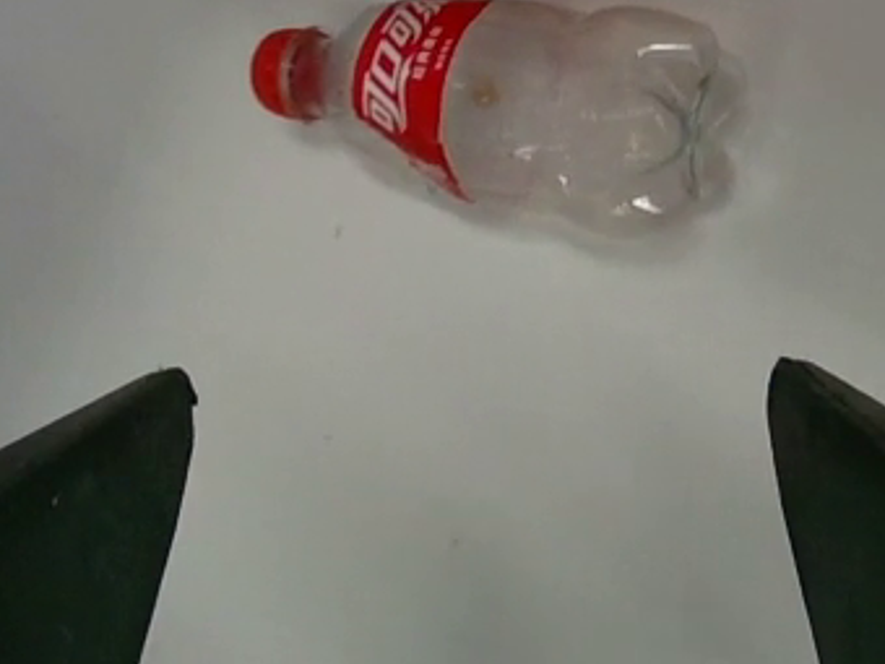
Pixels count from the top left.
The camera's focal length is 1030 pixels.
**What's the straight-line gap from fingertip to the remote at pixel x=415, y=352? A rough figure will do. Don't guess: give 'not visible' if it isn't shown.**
not visible

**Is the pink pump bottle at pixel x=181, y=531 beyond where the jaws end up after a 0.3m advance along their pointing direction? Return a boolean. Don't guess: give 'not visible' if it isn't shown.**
not visible

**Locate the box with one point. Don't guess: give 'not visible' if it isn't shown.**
not visible

